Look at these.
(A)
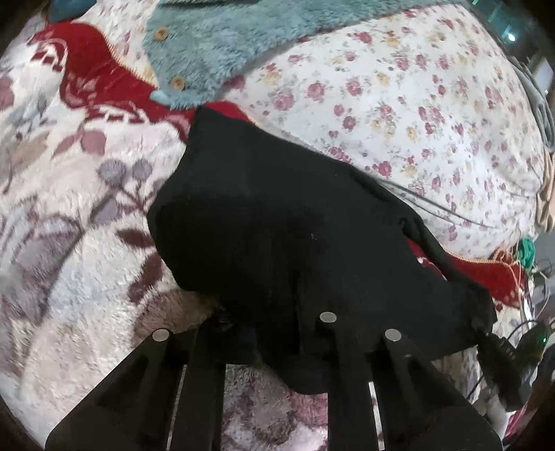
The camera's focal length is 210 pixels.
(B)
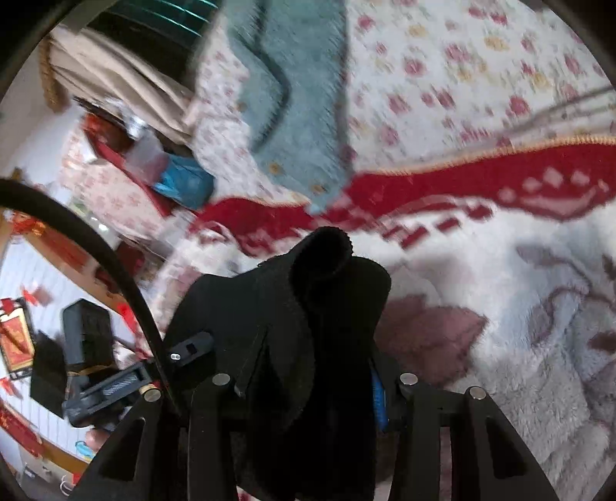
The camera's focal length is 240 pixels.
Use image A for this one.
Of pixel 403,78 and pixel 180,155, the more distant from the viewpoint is pixel 403,78.
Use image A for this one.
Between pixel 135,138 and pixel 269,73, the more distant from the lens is pixel 269,73.
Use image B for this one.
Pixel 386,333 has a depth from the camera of 15.2 centimeters.
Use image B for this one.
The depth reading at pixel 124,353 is 136.4 centimeters.
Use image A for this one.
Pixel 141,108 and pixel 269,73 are 18.6 centimeters apart.
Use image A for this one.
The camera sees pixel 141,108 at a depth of 21.2 centimeters.
